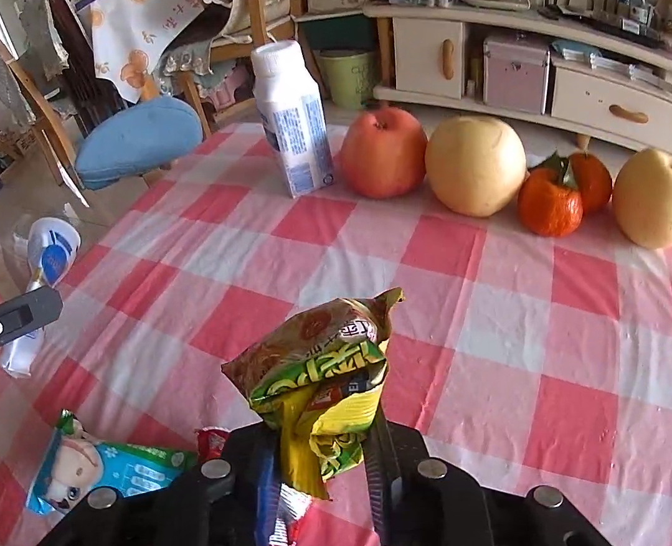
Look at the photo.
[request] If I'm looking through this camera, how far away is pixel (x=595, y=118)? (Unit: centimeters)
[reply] 97.5 cm
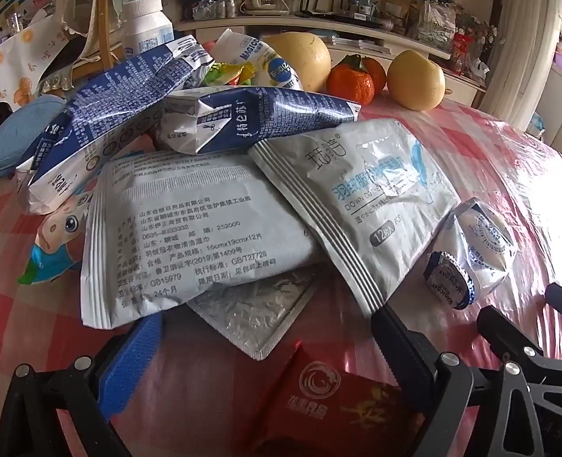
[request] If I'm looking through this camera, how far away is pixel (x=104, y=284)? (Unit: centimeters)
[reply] 7.6 cm
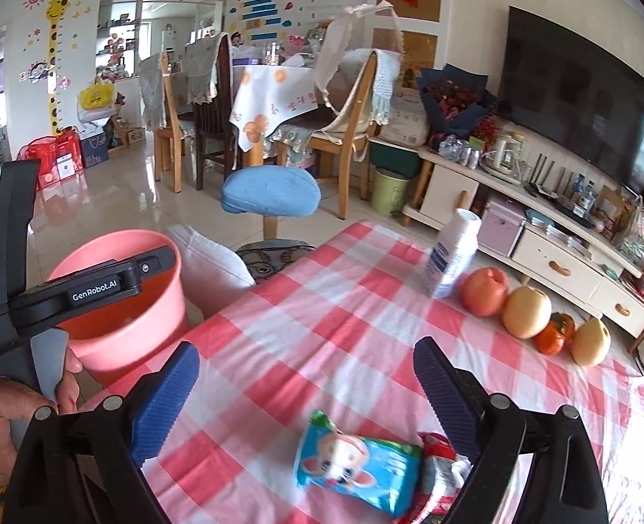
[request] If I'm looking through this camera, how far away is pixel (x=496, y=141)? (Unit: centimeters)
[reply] 114.2 cm
